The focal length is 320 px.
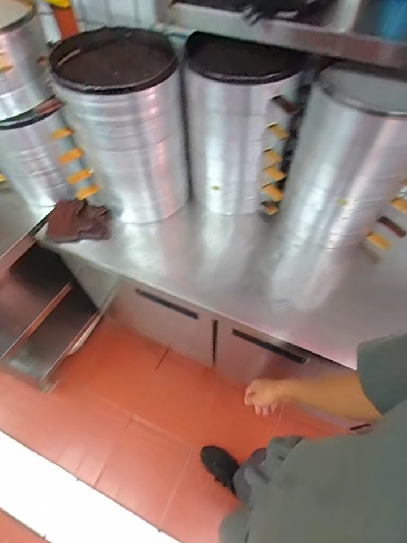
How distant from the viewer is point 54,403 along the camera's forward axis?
1458 millimetres

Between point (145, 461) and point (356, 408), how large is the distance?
1107 mm

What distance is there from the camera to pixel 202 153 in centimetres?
81.7

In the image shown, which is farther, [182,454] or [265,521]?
[182,454]

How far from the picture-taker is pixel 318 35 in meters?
0.512

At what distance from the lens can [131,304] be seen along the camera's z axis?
120.0 centimetres

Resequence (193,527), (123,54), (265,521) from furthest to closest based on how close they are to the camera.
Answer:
(193,527), (123,54), (265,521)

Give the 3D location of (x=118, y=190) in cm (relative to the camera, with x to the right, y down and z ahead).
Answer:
(-23.0, -22.0, 86.0)

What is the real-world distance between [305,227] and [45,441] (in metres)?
1.415

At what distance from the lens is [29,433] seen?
138.4 centimetres

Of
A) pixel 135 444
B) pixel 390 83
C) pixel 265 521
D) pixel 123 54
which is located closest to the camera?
pixel 265 521

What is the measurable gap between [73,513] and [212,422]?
632mm

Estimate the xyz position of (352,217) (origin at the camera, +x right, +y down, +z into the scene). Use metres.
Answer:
(0.377, -0.135, 0.799)

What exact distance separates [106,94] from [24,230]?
0.717m

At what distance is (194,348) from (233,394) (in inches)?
11.52

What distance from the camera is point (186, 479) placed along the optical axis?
127.1 centimetres

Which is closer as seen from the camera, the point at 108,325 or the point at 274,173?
the point at 274,173

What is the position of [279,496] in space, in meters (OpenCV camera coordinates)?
(0.094, 0.278, 0.390)

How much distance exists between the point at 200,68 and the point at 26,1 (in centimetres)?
40.9

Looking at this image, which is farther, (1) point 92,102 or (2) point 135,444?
(2) point 135,444

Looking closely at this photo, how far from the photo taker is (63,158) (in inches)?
32.37

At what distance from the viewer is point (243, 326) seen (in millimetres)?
811

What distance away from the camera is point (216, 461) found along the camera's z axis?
128.0 cm
